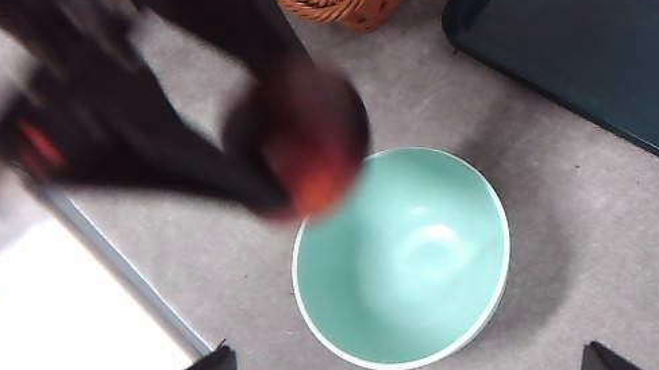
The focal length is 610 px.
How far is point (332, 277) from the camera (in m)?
0.353
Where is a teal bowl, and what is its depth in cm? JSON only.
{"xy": [400, 274], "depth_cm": 36.6}
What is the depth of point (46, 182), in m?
0.183
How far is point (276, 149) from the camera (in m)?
0.202
